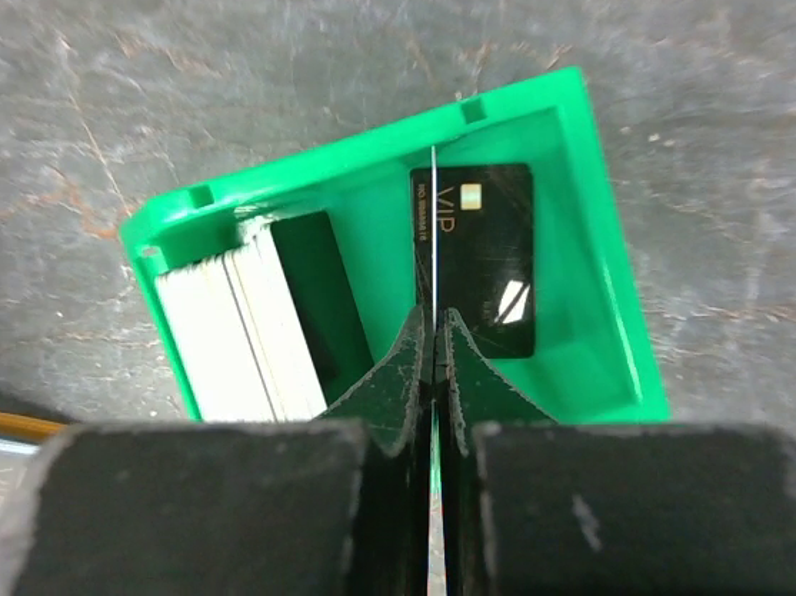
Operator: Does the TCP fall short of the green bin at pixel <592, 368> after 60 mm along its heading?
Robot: no
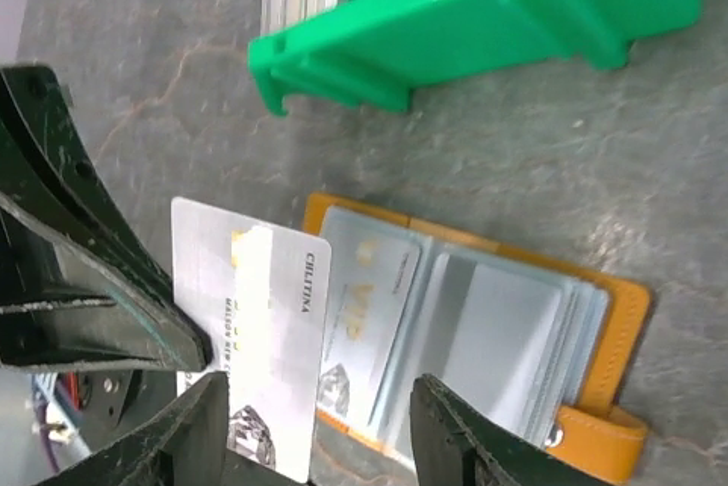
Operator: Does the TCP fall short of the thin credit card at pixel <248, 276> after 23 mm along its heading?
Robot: yes
